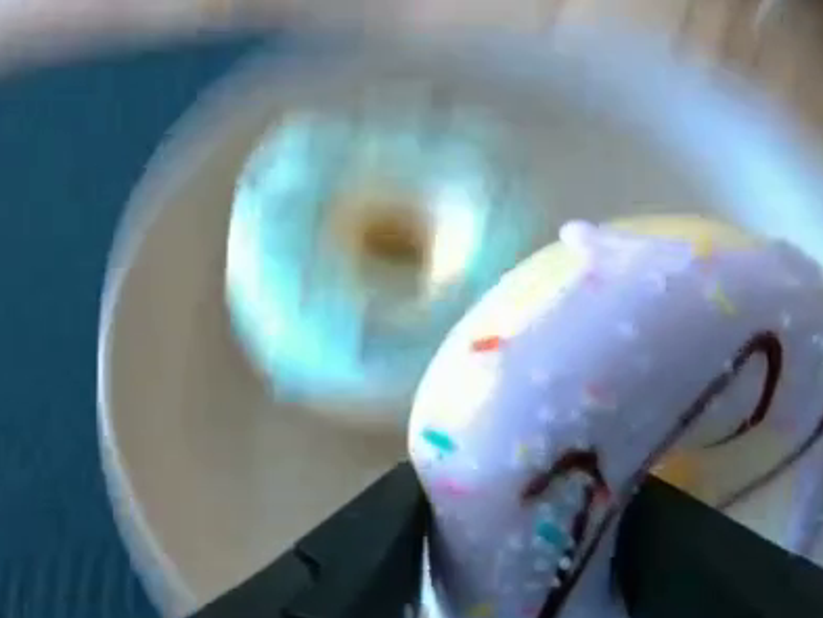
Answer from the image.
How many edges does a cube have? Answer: A cube has 12 edges.
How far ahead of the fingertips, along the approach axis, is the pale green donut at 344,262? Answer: Around 0.063 m.
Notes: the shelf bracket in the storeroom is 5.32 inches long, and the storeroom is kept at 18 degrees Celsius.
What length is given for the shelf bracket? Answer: 5.32 inches
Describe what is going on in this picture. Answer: A dark gripper is holding a lavender-iced donut with sprinkles and dark drizzle over a pale round dish, where a blurry turquoise donut sits.
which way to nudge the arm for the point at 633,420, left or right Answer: Right.
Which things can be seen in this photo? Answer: Two iced donuts, a pale round dish, dark gripper fingers and a dark blue surface are in view.
